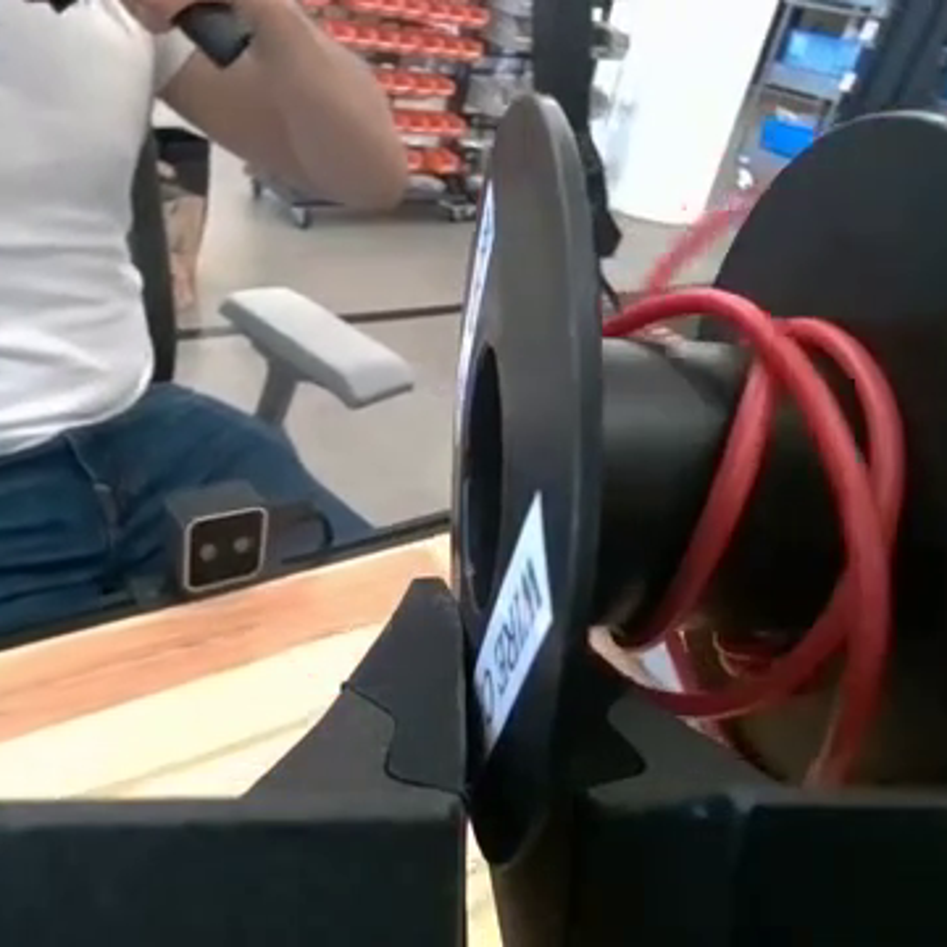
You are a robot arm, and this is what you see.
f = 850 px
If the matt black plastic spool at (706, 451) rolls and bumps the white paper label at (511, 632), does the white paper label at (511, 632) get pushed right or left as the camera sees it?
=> left
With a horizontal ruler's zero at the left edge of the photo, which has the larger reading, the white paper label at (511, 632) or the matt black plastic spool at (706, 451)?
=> the matt black plastic spool
